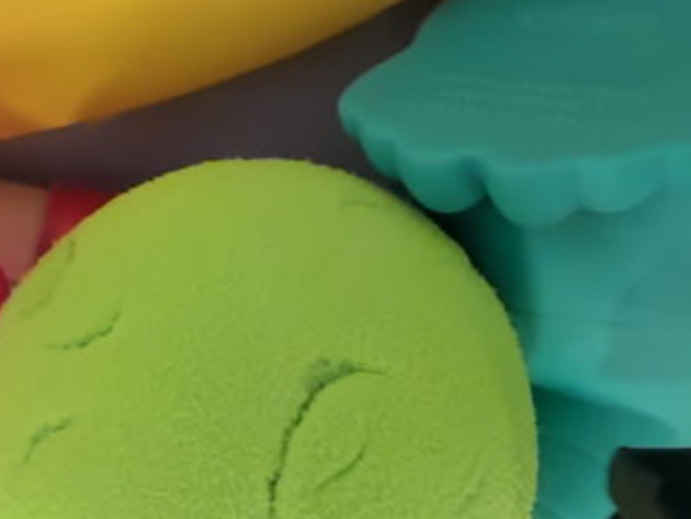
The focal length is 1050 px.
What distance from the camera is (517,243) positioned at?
112 millimetres

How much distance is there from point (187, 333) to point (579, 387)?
53 mm

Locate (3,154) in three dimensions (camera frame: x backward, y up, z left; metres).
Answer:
(-0.150, 0.015, 0.050)

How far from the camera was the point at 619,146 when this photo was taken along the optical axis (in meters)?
0.101

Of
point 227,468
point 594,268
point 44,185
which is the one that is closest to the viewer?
point 227,468

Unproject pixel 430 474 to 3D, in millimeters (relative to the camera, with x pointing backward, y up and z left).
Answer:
(-95, -19, -7)

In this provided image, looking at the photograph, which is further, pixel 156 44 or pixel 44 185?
pixel 44 185

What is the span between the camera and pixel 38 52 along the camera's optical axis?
112 mm

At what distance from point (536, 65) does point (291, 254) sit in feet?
0.116

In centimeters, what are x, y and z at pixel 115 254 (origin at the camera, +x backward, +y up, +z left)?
(-10.1, 0.0, 2.2)

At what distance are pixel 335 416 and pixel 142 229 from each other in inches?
1.04

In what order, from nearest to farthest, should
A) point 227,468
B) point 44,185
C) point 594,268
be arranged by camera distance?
point 227,468 < point 594,268 < point 44,185

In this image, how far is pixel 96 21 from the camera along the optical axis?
0.111 metres

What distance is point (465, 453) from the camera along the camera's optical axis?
0.319 ft

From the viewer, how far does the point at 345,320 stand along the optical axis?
0.096 m

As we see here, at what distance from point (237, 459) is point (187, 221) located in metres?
0.024

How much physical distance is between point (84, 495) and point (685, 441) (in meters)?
0.077

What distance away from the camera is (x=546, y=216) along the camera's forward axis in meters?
0.104

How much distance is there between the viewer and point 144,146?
0.152m

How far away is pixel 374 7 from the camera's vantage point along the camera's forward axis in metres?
0.124

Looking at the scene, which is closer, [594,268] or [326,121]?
[594,268]

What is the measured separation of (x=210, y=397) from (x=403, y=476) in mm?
18
